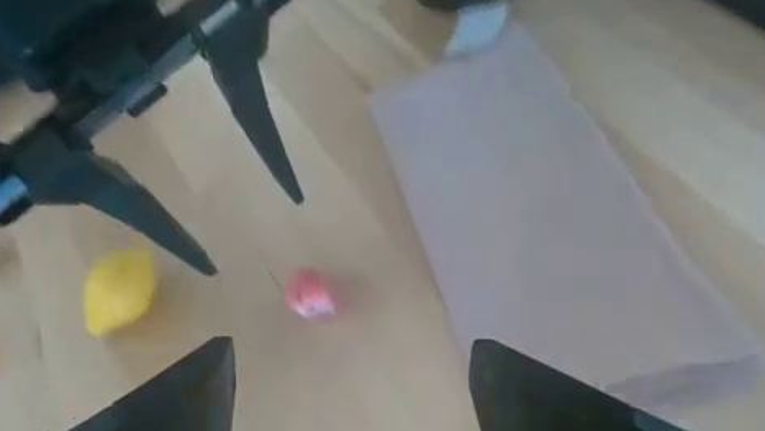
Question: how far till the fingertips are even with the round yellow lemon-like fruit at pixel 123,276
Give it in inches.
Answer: 8.1in

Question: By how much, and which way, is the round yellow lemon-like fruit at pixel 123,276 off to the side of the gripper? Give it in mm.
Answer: left: 125mm

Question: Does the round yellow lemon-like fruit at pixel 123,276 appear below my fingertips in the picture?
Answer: no

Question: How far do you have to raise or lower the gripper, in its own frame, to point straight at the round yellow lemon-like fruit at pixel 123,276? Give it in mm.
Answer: down: 53mm

